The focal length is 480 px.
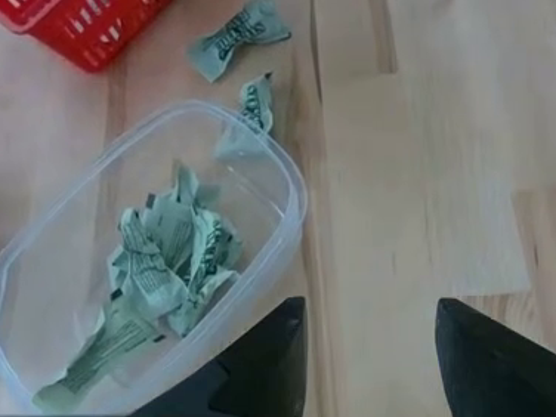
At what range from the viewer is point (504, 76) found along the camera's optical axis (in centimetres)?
24.4

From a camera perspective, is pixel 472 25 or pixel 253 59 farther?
pixel 253 59

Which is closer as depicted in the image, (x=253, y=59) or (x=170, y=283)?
(x=170, y=283)

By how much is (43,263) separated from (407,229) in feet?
0.647

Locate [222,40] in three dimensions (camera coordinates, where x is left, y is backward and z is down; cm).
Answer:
(3.1, -28.9, -9.7)

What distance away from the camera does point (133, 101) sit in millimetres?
303

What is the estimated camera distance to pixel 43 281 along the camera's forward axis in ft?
0.887

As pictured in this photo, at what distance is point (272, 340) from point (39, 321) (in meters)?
0.222

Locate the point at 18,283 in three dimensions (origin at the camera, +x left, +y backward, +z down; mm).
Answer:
(141, -274, 41)

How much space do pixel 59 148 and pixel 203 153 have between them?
93 mm

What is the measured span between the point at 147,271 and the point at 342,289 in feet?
0.302

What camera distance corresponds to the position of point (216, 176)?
0.267m

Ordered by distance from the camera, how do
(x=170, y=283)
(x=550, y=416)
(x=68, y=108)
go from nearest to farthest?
(x=550, y=416) < (x=170, y=283) < (x=68, y=108)

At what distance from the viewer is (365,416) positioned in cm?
20.0

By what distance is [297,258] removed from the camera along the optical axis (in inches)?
9.29

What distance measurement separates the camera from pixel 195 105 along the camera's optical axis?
289 millimetres

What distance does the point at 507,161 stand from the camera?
8.88 inches
